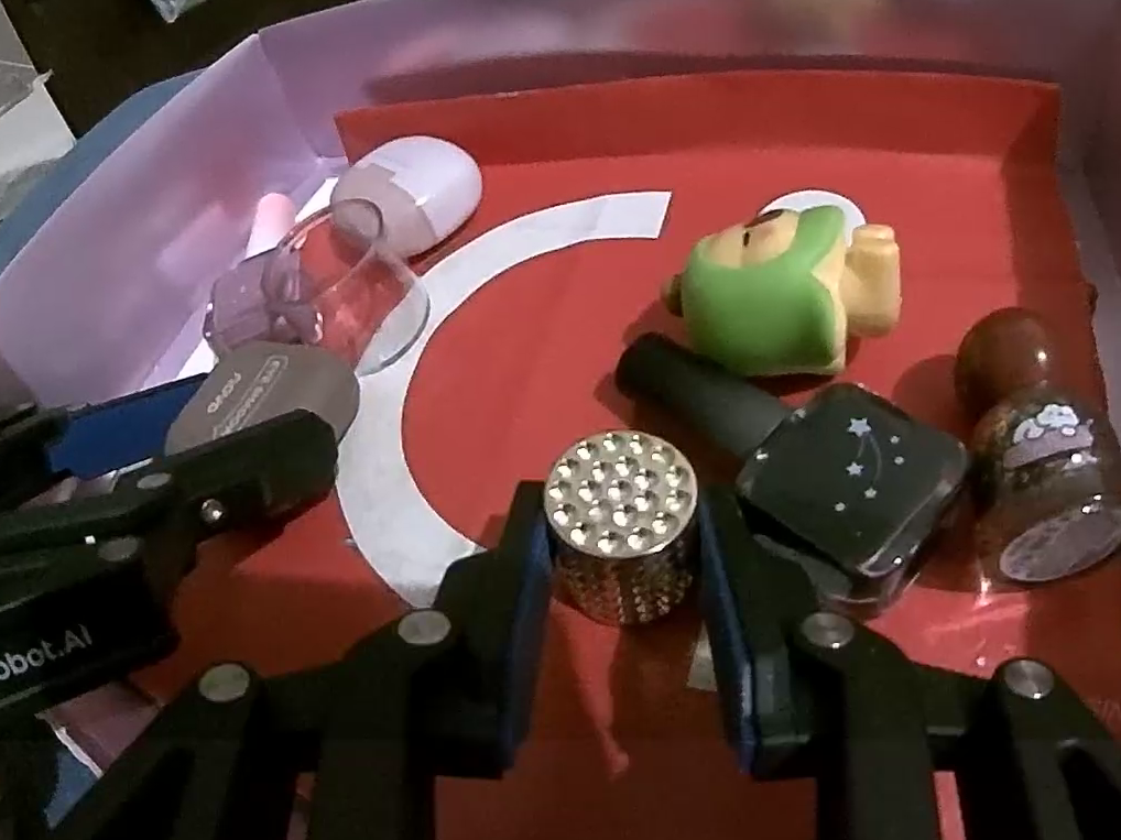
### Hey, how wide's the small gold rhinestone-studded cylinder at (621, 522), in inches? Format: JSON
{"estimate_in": 1.0}

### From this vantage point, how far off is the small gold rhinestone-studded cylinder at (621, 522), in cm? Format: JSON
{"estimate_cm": 10.9}

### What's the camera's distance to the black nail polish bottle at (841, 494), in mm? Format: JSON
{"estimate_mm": 108}

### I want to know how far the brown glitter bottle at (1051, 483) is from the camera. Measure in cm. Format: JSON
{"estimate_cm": 9.1}

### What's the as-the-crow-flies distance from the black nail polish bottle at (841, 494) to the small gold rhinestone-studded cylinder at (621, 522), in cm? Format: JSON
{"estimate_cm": 3.7}

